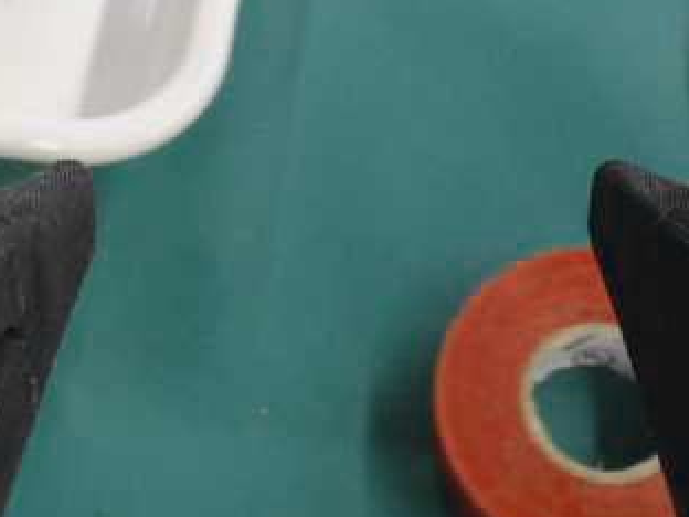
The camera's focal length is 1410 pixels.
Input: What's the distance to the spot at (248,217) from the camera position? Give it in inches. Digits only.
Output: 13.7
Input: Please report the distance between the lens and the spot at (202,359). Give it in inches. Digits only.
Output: 13.1
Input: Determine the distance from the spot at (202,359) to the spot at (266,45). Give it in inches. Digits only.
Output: 3.5
